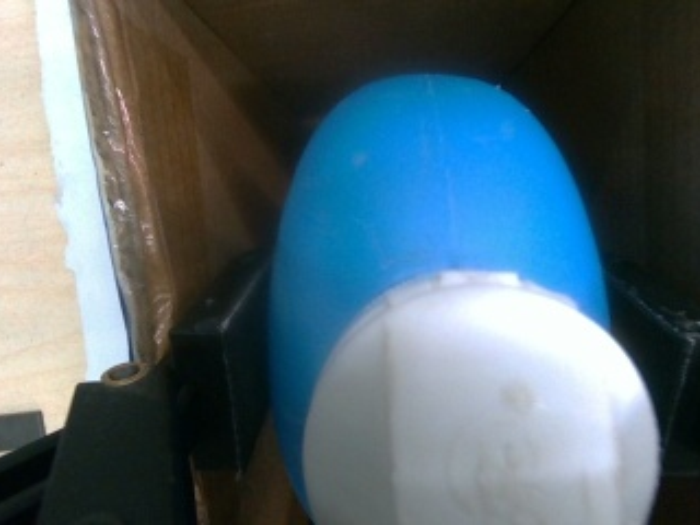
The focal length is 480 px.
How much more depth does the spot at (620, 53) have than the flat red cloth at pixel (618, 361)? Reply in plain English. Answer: I can't spot any flat red cloth.
distance from camera to the spot at (224, 383)? Reply in plain English. Answer: Estimated at 2.7 in.
The spot at (117, 353) or the spot at (683, 154): which one is nearer the camera? Reply in plain English. Answer: Looks like the spot at (683, 154).
